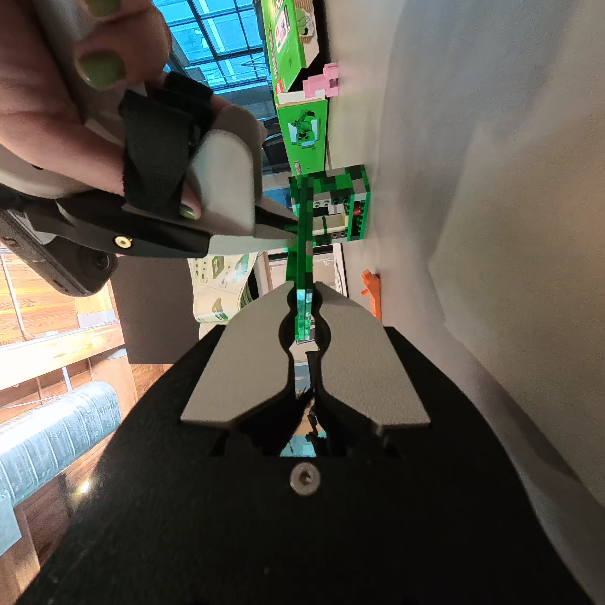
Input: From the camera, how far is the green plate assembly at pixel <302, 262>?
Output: 10.5 centimeters
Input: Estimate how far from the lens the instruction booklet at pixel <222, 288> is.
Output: 50.3 centimeters
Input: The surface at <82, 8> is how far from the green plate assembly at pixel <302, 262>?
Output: 10.8 centimeters
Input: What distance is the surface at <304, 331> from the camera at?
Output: 13.2 centimeters
